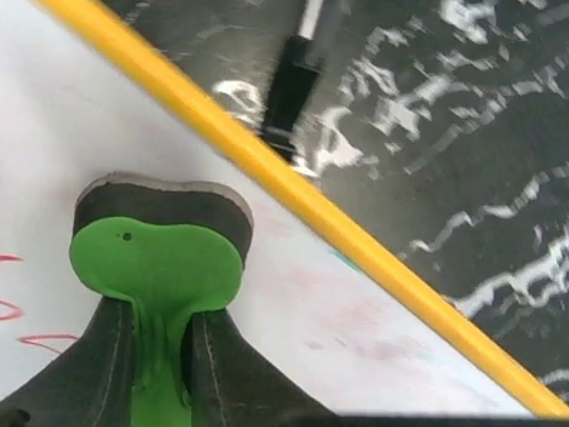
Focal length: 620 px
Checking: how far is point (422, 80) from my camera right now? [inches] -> Roughly 12.0 inches from the viewpoint.
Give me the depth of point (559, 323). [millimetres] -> 326 millimetres from the camera.
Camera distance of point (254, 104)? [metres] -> Around 0.292 metres.
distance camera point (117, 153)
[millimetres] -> Looks like 129 millimetres.
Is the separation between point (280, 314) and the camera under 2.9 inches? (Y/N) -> N
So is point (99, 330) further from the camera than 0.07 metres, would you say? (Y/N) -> Y
